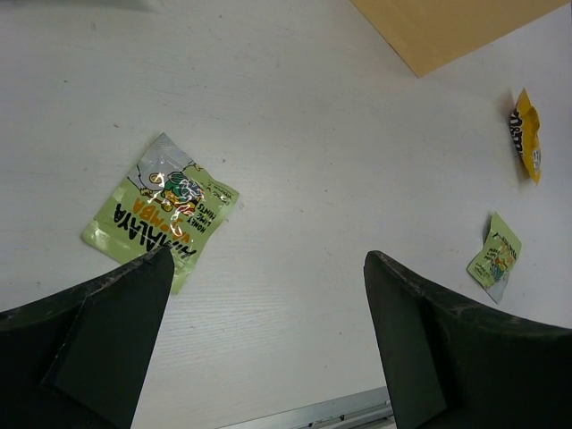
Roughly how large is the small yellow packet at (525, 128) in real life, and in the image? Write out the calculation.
Actual span ~ 11.1 cm
Opposite edges: (525, 89), (525, 165)
Span in the image = 165 - 89 = 76 px
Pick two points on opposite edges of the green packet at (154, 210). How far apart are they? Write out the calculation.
Actual span ~ 8.7 cm
Opposite edges: (120, 184), (203, 248)
Span in the image = sqrt((203 - 120)**2 + (248 - 184)**2) = 105 px
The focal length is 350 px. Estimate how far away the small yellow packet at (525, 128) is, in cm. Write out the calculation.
Distance = focal length * actual span / span in the image = 350 * 11.1 / 76 = 51.1 cm
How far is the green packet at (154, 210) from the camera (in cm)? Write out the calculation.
Distance = focal length * actual span / span in the image = 350 * 8.7 / 105 = 29.0 cm
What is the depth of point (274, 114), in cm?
35.4
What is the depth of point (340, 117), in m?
0.391
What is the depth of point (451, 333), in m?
0.074
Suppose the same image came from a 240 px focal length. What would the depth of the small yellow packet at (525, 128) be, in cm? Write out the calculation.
Distance = focal length * actual span / span in the image = 240 * 11.1 / 76 = 35.1 cm
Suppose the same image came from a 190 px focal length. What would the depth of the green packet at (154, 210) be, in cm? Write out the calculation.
Distance = focal length * actual span / span in the image = 190 * 8.7 / 105 = 15.7 cm
